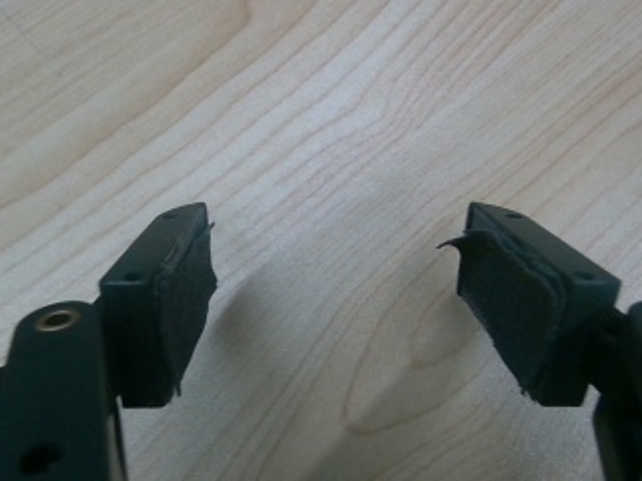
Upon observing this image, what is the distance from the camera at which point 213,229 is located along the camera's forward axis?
12.2 centimetres

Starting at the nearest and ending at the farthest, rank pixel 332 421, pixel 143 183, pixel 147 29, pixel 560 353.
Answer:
pixel 560 353, pixel 332 421, pixel 143 183, pixel 147 29

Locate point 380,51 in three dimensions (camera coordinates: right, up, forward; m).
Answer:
(0.020, 0.063, 0.146)

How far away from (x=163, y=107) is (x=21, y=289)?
0.07m

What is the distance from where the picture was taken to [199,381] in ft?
0.35

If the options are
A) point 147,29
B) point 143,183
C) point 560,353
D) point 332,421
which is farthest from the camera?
point 147,29

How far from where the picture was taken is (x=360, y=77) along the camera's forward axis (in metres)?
0.14

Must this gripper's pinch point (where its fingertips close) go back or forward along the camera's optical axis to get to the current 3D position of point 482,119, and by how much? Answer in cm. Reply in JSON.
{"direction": "forward", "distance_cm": 2.2}

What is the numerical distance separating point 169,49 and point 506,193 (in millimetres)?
121

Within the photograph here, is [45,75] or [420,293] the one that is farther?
[45,75]

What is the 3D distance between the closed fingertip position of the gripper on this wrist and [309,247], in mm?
11

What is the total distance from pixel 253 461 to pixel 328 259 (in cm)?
5.2

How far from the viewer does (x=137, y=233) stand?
0.12m

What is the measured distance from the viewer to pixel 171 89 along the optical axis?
0.468 feet

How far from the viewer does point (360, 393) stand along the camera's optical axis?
0.339ft

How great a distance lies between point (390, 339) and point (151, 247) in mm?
61

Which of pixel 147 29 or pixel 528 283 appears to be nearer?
pixel 528 283

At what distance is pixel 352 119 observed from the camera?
0.14 meters

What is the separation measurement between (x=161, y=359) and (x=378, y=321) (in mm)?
56

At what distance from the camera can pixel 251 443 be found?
0.328 feet

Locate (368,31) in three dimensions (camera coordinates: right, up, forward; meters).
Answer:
(0.016, 0.072, 0.150)

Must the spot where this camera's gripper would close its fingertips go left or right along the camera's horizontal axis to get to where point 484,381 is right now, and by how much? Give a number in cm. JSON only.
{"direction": "right", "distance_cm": 3.3}

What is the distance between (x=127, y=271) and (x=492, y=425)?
0.08 metres

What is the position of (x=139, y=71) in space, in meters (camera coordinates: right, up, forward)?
(-0.062, 0.058, 0.146)

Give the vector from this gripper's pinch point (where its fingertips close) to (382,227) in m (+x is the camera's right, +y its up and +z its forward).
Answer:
(0.011, 0.006, 0.008)

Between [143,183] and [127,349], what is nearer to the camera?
[127,349]

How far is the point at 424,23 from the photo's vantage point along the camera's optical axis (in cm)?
15.0
